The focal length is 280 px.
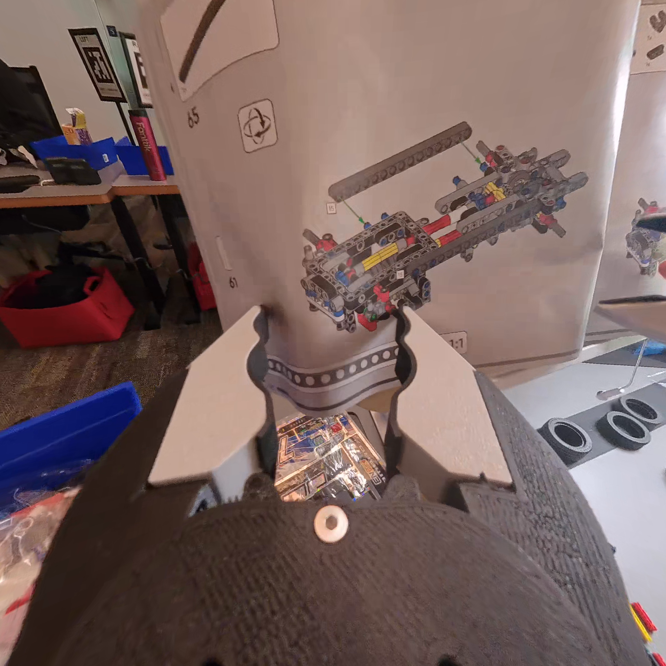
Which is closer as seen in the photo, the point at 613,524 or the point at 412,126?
the point at 412,126

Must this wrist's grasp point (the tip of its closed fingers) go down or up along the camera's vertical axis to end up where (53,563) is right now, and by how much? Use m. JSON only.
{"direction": "down", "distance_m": 0.054}

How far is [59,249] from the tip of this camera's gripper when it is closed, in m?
2.308

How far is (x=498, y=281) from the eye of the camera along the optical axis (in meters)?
0.147

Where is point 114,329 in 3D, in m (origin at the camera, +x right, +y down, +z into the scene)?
(-1.130, -0.019, 1.444)

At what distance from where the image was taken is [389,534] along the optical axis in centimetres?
4.9

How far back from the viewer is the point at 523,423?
0.242 feet

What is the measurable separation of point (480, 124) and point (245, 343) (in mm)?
137

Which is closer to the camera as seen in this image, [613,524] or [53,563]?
[53,563]

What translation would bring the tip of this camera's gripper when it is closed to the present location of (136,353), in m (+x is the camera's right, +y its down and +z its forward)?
(-0.990, 0.116, 1.252)

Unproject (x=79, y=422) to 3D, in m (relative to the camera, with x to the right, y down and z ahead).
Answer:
(-0.208, 0.073, 0.229)

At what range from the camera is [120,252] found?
2.129 meters

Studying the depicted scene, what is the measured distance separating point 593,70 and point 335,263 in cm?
14.0

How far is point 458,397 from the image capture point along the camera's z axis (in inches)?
3.20

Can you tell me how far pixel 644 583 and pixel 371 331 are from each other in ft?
1.072

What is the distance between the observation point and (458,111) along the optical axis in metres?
0.119

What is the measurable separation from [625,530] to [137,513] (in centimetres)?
39.8

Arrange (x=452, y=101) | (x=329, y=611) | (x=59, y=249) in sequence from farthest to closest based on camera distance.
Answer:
(x=59, y=249) > (x=452, y=101) > (x=329, y=611)

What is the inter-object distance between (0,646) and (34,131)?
2143mm

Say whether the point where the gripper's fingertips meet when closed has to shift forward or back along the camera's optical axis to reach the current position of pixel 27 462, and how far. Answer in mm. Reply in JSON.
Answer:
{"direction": "forward", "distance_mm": 61}

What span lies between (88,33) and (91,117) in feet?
5.599

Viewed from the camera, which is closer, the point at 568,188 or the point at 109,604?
the point at 109,604

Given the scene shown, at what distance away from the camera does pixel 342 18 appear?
0.102 meters

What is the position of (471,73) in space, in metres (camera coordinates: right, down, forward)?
(0.057, -0.107, 0.116)

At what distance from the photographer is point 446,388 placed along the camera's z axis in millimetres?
84

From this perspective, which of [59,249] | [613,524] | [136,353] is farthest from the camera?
[59,249]

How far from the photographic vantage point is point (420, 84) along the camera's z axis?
0.114 meters
